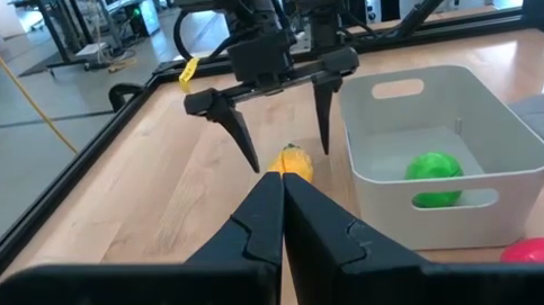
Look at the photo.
Q1. With image x growing to the right, if the target is the yellow fruit near (291, 162) and the gripper is at the red toy ball, is the error (target x minus gripper x) positive or negative?
A1. negative

Q2. Would the yellow fruit near (291, 162) need a longer hook than the red toy ball to pull it in to the camera?
A2. yes

Q3. Scanning the photo from left to right, which object comes up first: the round green toy fruit near (434, 164) or the red toy ball?
A3. the round green toy fruit

Q4. Suppose the picture is spun 180°: on which side of the yellow fruit near (291, 162) does the round green toy fruit near (434, 164) land, left or right?
A4. left

